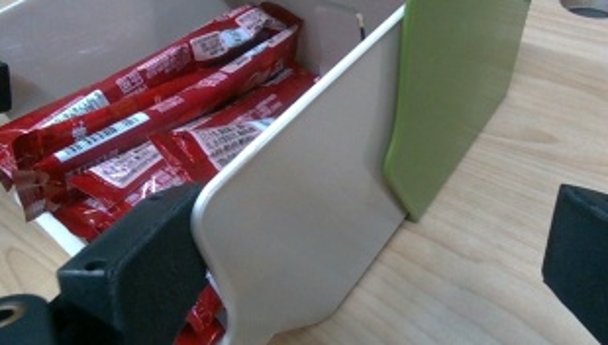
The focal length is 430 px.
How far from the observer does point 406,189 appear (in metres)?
0.169

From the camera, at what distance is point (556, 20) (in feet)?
1.017

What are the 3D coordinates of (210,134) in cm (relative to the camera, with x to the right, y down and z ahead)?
(-3.7, -1.5, 17.5)

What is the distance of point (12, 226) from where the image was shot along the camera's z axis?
24.8 cm

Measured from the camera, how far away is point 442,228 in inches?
8.00

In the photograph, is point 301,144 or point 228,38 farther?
point 228,38

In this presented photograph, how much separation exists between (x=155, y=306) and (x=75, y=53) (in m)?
0.152

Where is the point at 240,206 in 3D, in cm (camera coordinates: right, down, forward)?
(-1.3, 0.7, 8.9)

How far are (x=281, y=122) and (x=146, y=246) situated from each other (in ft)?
0.118

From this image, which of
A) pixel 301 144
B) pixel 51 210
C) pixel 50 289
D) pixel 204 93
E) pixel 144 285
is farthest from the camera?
pixel 50 289

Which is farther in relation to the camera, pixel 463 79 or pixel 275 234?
pixel 463 79

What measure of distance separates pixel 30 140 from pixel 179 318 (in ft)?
0.361

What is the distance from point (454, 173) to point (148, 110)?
0.154m

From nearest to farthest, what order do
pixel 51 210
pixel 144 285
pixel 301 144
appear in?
1. pixel 144 285
2. pixel 301 144
3. pixel 51 210

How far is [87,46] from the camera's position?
188mm

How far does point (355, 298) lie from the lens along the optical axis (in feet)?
0.611

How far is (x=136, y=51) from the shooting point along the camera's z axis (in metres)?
0.204

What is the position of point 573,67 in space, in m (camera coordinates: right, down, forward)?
(0.178, -0.069, 0.271)

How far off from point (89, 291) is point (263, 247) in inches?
1.75

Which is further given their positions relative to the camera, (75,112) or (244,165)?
(75,112)

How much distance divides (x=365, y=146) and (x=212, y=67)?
3.96 inches

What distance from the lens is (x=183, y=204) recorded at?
8.1 centimetres

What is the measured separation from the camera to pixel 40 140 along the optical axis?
0.510 ft
